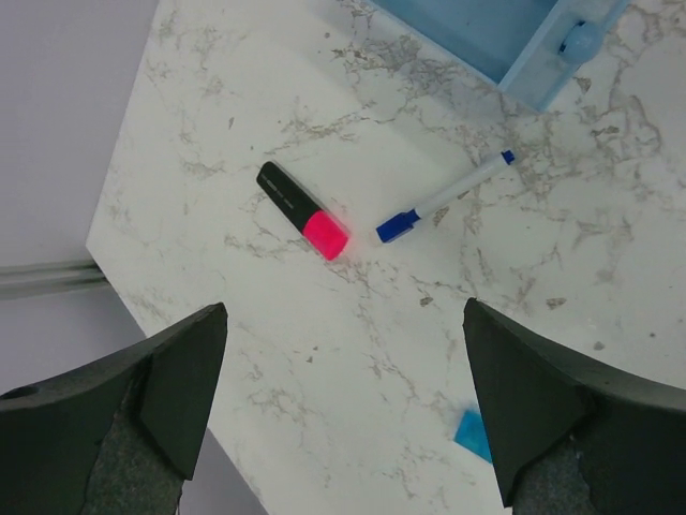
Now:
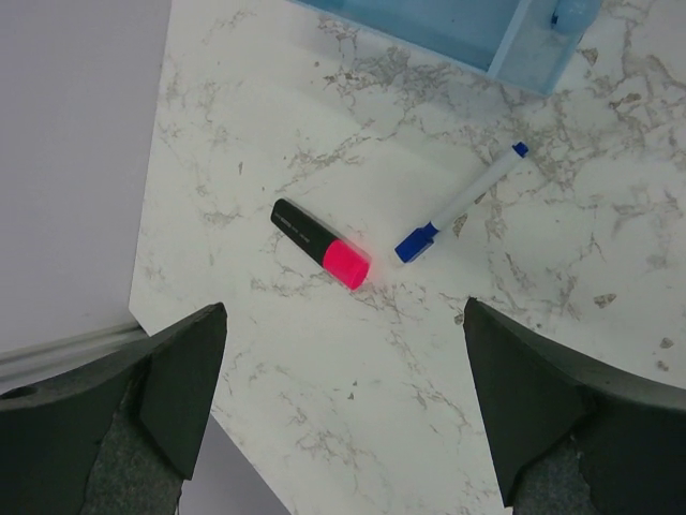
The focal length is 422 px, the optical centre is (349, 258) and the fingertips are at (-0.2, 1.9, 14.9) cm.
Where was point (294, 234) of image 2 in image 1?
[278, 198]
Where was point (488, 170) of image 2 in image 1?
[475, 170]
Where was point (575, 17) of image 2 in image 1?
[579, 49]
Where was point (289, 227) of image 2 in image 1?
[275, 191]
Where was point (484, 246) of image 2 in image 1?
[459, 239]
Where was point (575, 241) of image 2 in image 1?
[539, 248]
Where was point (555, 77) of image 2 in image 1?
[550, 98]
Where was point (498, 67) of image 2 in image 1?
[510, 81]
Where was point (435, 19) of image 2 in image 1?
[451, 19]
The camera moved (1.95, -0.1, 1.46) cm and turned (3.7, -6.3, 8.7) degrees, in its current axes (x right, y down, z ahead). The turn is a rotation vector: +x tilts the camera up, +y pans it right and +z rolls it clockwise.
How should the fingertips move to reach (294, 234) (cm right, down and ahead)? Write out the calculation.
In image 1: (278, 198)
Lens distortion: small
Corrected for the turn = (278, 198) rotated by (-3.7, 6.3, -8.7) degrees = (319, 234)
Parallax in x = 319 - 294 = 25 px
Pixels from centre = 319 - 349 = -30 px
Depth = (focal length * move right - pixels from centre * move ahead) / parallax = (422 * 1.95 - (-30) * 1.46) / 25 = (822.9 - (-43.8)) / 25 = 866.7 / 25 = 34.7 cm
Right of the camera = (x - centre x) * depth / focal length = (294 - 349) * 34.7 / 422 = -4.5 cm
Down from the camera = (y - centre y) * depth / focal length = (234 - 258) * 34.7 / 422 = -2.0 cm
From the fingertips = (right, down, depth) - fingertips = (-4.5, -2.0, 34.7) - (-0.2, 1.9, 14.9) = (-4.3, -3.9, 19.8) cm
Is that point where the fingertips would close? no
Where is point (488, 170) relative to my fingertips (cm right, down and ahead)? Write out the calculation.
In image 1: (475, 170)
Lens distortion: small
Corrected for the turn = (475, 170) rotated by (-3.7, 6.3, -8.7) degrees = (512, 173)
Parallax in x = 512 - 488 = 24 px
Pixels from centre = 512 - 349 = 163 px
Depth = (focal length * move right - pixels from centre * move ahead) / parallax = (422 * 1.95 - 163 * 1.46) / 24 = (822.9 - 237.98) / 24 = 584.92 / 24 = 24.4 cm
Right of the camera = (x - centre x) * depth / focal length = (488 - 349) * 24.4 / 422 = 8.0 cm
Down from the camera = (y - centre y) * depth / focal length = (170 - 258) * 24.4 / 422 = -5.1 cm
From the fingertips = (right, down, depth) - fingertips = (8.0, -5.1, 24.4) - (-0.2, 1.9, 14.9) = (8.2, -7.0, 9.5) cm
Is that point where the fingertips would close? no
